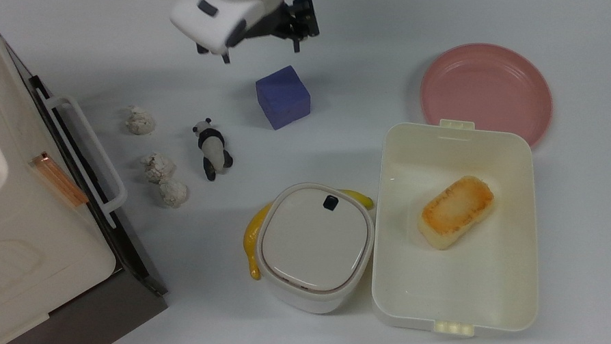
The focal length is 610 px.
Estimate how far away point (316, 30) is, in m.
0.753
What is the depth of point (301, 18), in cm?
72.4
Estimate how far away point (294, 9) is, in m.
0.714
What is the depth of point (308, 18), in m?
0.716
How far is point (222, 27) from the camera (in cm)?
59.7
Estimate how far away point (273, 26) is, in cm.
68.2
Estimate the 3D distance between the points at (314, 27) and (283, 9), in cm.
6.6
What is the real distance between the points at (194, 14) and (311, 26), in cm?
17.7
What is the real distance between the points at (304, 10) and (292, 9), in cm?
1.4
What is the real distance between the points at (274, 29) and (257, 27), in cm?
5.4
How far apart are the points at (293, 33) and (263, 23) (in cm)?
9.2
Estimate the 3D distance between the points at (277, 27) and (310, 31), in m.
0.049
